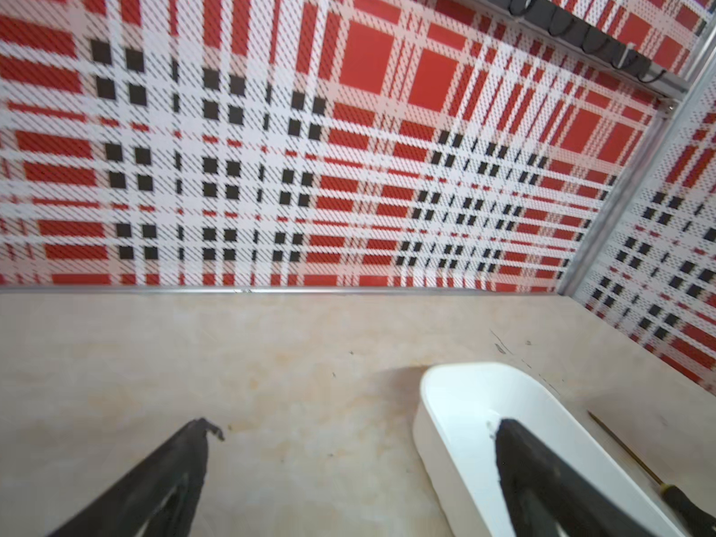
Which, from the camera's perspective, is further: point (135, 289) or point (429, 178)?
point (429, 178)

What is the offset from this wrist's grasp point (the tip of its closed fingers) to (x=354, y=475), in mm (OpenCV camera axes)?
(0, 130, 187)

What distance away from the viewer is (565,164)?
64.1 cm

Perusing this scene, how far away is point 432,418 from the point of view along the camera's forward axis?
27.6 cm

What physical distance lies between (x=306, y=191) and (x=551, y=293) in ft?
2.236

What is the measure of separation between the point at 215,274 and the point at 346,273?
0.769 ft

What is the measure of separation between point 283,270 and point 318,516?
1.173ft

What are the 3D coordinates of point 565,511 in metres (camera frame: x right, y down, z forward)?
(0.044, 0.049, 0.066)

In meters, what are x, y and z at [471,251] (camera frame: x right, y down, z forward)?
(0.249, -0.036, 0.673)

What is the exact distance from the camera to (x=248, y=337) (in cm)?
39.2

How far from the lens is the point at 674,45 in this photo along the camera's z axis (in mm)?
569

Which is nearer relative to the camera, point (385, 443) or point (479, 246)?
point (385, 443)

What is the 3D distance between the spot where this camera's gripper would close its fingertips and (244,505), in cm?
21.0

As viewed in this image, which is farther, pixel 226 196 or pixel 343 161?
pixel 343 161

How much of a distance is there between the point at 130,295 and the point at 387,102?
452mm

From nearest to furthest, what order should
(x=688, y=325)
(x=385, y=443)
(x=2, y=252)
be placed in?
1. (x=385, y=443)
2. (x=2, y=252)
3. (x=688, y=325)

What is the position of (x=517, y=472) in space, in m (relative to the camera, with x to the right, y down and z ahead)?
(0.043, 0.052, 0.084)

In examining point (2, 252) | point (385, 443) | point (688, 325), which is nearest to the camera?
point (385, 443)

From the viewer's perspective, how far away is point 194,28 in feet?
1.091

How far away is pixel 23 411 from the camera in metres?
0.251

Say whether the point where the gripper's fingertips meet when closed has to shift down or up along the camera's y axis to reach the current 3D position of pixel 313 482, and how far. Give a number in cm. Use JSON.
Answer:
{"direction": "down", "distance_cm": 12.7}

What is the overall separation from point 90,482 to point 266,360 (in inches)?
6.96

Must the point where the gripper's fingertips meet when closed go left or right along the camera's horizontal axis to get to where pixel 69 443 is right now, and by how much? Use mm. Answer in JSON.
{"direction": "left", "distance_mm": 235}

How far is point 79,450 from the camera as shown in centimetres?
23.8

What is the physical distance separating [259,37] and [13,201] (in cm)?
34.7

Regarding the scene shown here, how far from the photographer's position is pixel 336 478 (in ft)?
0.899

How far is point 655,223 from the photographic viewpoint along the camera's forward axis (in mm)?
667
